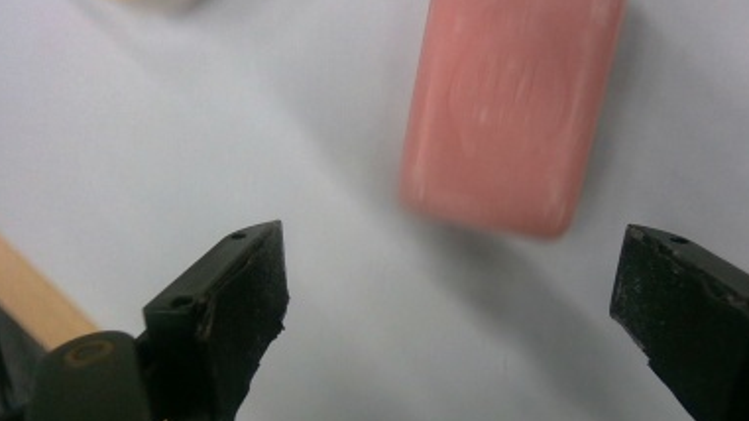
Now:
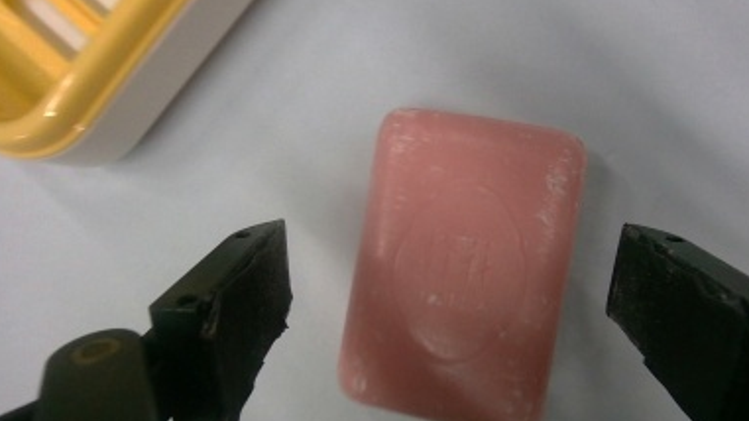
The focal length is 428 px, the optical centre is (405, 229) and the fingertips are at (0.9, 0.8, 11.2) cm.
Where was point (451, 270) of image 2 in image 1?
[501, 90]
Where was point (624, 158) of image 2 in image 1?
[664, 4]
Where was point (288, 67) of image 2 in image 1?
out of view
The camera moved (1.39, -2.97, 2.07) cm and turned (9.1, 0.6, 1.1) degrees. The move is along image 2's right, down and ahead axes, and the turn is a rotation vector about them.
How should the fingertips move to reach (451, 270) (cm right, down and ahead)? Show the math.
Match in image 1: (501, 90)
Lens distortion: small
With the camera's turn undone = (501, 90) rotated by (-9.1, -0.6, -1.1) degrees = (491, 161)
Disparity in y = 161 - 270 = -109 px
Pixels from centre = 161 - 229 = -68 px
Depth = (focal length · move down - pixels from centre · move ahead) / disparity = (428 · (-2.97) - (-68) · 2.07) / (-109) = (-1271.16 - (-140.76)) / (-109) = -1130.4 / (-109) = 10.4 cm
Right of the camera = (x - centre x) · depth / focal length = (451 - 405) · 10.4 / 428 = 1.1 cm
Down from the camera = (y - centre y) · depth / focal length = (270 - 229) · 10.4 / 428 = 1.0 cm
From the fingertips = (right, down, depth) - fingertips = (1.1, 1.0, 10.4) - (0.9, 0.8, 11.2) = (0.2, 0.2, -0.8) cm
Between the fingers? yes
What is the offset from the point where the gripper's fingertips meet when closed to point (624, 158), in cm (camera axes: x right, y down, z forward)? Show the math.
Match in image 1: (664, 4)
Lens distortion: small
With the camera's turn undone = (664, 4) rotated by (-9.1, -0.6, -1.1) degrees = (638, 81)
Disparity in y = 81 - 158 = -77 px
Pixels from centre = 81 - 229 = -148 px
Depth = (focal length · move down - pixels from centre · move ahead) / disparity = (428 · (-2.97) - (-148) · 2.07) / (-77) = (-1271.16 - (-306.36)) / (-77) = -964.8 / (-77) = 12.5 cm
Right of the camera = (x - centre x) · depth / focal length = (624 - 405) · 12.5 / 428 = 6.4 cm
Down from the camera = (y - centre y) · depth / focal length = (158 - 229) · 12.5 / 428 = -2.1 cm
From the fingertips = (right, down, depth) - fingertips = (6.4, -2.1, 12.5) - (0.9, 0.8, 11.2) = (5.5, -2.9, 1.3) cm
Between the fingers? no
